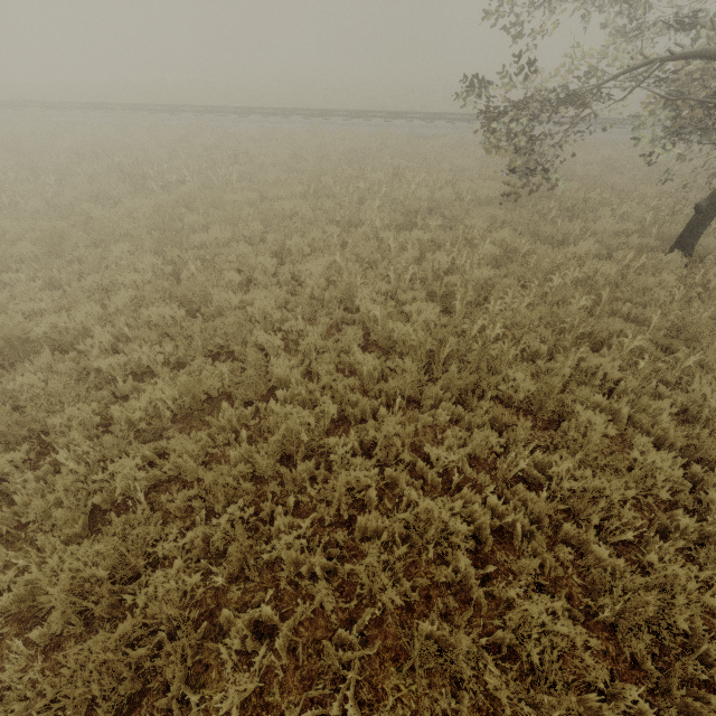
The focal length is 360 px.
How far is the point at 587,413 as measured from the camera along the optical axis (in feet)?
14.7

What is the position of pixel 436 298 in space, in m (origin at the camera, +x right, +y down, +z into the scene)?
(1.49, -1.13, 6.76)

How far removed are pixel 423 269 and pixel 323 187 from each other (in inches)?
228

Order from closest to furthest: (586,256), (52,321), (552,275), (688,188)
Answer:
(52,321)
(552,275)
(586,256)
(688,188)

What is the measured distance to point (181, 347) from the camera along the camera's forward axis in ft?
18.7

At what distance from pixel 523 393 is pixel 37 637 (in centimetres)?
563

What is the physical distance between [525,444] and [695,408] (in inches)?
99.6

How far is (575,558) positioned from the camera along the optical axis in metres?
3.70

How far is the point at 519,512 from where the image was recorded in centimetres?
366

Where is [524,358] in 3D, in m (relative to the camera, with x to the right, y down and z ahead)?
(2.78, 0.01, 5.98)

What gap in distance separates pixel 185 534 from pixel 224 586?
74 centimetres

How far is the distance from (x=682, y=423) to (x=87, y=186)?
594 inches

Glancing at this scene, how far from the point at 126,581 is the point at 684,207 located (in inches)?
574

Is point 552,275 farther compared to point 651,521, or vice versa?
point 552,275

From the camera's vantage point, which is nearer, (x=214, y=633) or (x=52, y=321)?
(x=214, y=633)

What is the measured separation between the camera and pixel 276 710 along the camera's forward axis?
2.83 m

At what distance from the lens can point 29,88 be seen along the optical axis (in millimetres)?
26594

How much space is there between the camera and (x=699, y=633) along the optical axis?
124 inches

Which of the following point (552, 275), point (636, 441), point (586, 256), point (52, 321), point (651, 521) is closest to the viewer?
point (651, 521)

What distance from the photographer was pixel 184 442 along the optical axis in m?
4.07

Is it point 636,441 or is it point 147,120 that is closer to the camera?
point 636,441
